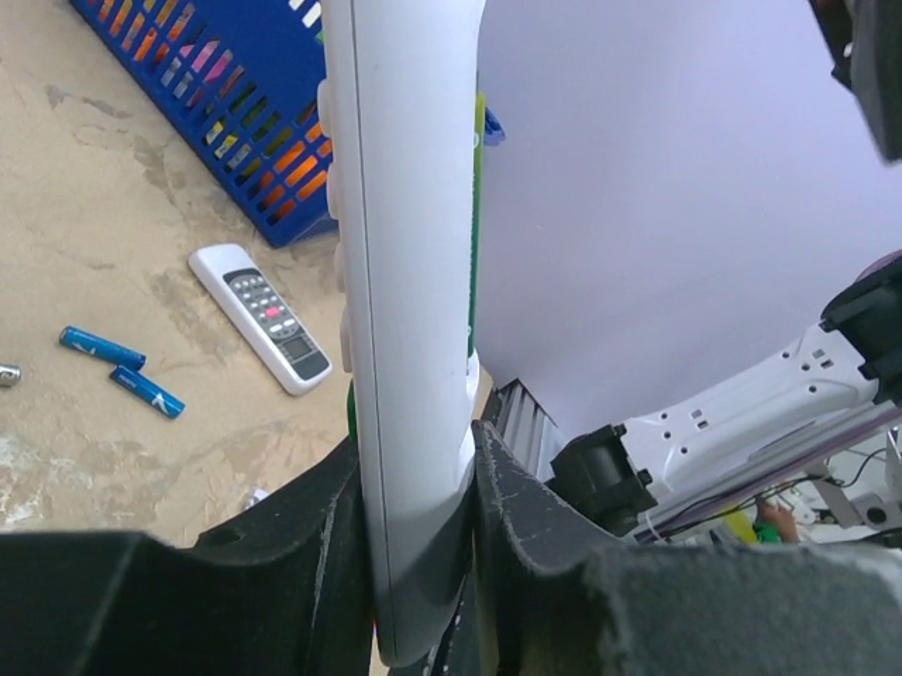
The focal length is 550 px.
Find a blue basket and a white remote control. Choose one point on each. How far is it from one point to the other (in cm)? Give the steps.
Blue basket: at (233, 69), depth ≈ 45.6 cm
White remote control: at (223, 268), depth ≈ 41.5 cm
Difference in the image plane ≈ 17.3 cm
Depth difference = 45.6 - 41.5 = 4.1 cm
Distance = sqrt(difference in the image plane^2 + depth difference^2) = sqrt(17.3^2 + 4.1^2) = 17.8 cm
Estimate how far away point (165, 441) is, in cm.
31.4
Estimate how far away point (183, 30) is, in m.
0.456
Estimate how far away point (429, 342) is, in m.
0.081
